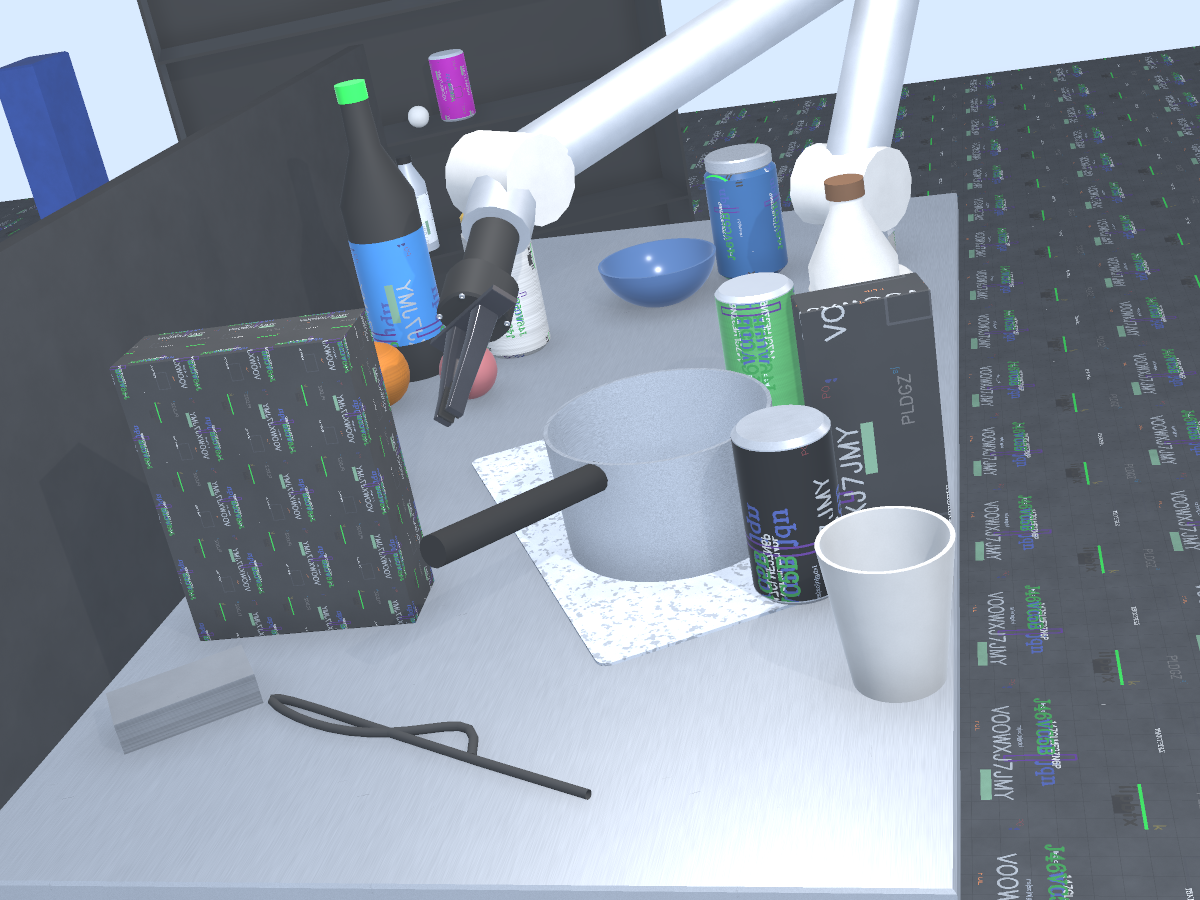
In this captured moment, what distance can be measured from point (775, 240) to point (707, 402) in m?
0.50

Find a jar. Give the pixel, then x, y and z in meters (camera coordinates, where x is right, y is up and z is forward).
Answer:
(745, 210), at (0.156, 0.256, 1.604)

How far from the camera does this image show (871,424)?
1038 mm

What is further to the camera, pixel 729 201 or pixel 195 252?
pixel 729 201

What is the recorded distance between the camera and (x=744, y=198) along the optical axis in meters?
1.60

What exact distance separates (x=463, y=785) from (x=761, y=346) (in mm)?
493

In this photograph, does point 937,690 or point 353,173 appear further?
point 353,173

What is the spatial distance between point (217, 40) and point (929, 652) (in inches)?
87.12

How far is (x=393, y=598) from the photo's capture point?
1077 millimetres

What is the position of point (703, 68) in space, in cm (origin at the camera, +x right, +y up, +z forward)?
(9.3, 34.2, 134.5)

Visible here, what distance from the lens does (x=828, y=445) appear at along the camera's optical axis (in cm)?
97.4

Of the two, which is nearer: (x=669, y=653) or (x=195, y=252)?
(x=669, y=653)

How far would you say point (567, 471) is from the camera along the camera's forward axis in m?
1.07

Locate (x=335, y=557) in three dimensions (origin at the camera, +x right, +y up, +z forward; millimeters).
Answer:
(-188, -77, 1068)

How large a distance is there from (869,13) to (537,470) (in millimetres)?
541

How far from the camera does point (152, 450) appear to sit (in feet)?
3.44

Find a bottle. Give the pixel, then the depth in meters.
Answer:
(387, 240), 1.480 meters

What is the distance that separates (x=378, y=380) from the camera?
3.472ft

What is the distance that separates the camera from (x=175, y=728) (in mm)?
1001
